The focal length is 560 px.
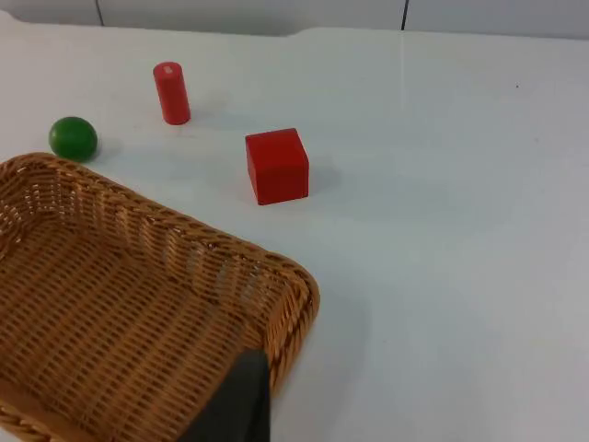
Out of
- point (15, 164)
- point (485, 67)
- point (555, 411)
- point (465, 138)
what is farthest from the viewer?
point (485, 67)

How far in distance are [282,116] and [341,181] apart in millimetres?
119

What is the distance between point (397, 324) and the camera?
440 millimetres

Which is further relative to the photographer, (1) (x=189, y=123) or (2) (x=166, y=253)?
(1) (x=189, y=123)

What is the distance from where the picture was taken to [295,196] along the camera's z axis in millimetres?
526

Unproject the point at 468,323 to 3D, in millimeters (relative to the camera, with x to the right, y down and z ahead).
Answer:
(137, 68, 441)

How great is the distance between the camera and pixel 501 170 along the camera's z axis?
557 millimetres

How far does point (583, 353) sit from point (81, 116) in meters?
0.53

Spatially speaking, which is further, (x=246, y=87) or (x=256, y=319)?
(x=246, y=87)

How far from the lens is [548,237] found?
50.0 centimetres

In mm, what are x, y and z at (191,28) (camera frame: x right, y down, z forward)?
(-137, -283, 765)

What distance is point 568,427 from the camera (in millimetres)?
386

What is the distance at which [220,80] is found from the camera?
657 millimetres

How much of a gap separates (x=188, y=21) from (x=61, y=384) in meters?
0.54

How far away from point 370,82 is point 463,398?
1.283 feet

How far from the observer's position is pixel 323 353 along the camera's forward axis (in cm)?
42.3

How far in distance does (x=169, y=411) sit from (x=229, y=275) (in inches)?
4.11

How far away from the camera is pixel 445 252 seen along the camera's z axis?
0.49 metres

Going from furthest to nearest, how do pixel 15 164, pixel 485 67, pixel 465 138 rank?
pixel 485 67
pixel 465 138
pixel 15 164

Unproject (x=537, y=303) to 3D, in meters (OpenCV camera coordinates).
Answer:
(0.195, 0.053, 0.453)

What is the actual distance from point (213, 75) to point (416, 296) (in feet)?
1.22

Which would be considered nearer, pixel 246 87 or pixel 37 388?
pixel 37 388

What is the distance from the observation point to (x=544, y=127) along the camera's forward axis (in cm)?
60.1
